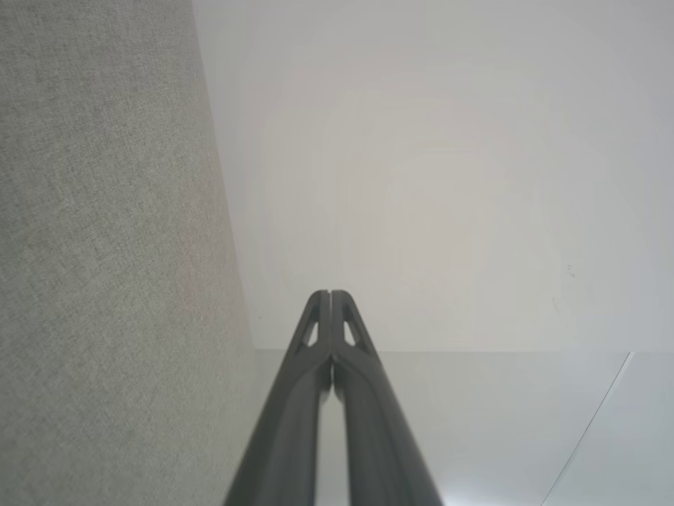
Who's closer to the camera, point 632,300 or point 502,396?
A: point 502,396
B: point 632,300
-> B: point 632,300
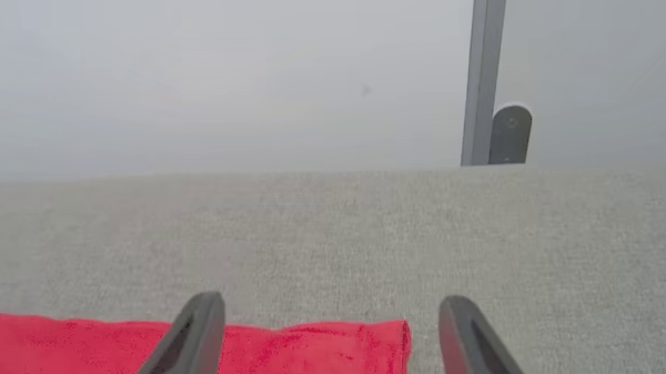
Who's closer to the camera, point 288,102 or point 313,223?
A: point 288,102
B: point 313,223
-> B: point 313,223
